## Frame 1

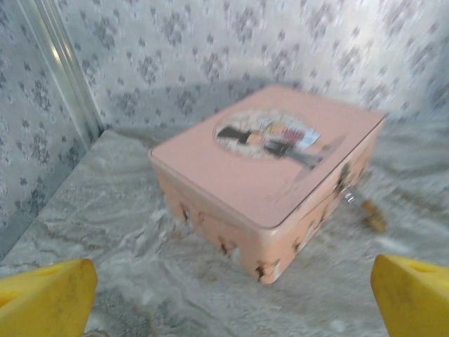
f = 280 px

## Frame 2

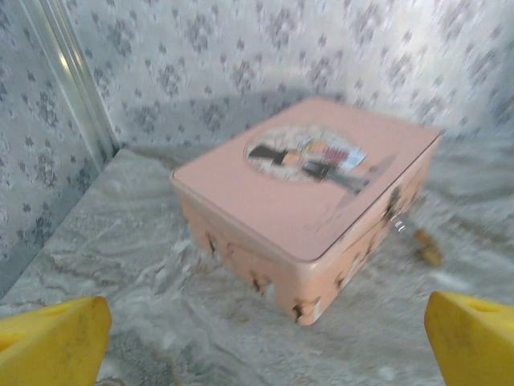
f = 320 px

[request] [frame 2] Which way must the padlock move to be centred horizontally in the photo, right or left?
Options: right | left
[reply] left
